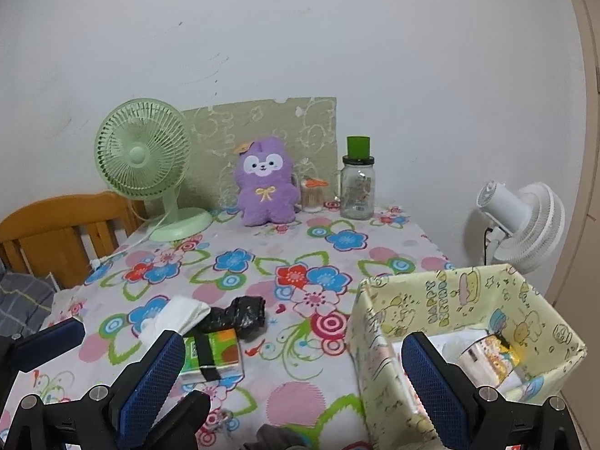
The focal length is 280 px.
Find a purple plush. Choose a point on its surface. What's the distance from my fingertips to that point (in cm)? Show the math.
Where the fingertips would meet: at (295, 333), depth ~ 12.9 cm
Purple plush: at (268, 181), depth ~ 60.6 cm
Ahead = object depth - fingertip depth = 60.6 - 12.9 = 47.7 cm
Right of the fingertips ~ -5.5 cm
Down from the fingertips ~ -20.1 cm
Total distance = sqrt(ahead**2 + right**2 + down**2) = sqrt(47.7**2 + (-5.5)**2 + (-20.1)**2) = 52.1 cm
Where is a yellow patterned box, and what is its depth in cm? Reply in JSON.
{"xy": [468, 309], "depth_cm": 27.2}
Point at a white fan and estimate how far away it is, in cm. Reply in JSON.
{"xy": [518, 222], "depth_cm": 57.7}
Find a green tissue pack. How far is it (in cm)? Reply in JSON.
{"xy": [213, 354], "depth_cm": 28.0}
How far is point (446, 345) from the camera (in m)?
0.275
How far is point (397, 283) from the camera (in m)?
0.254
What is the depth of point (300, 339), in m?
0.326
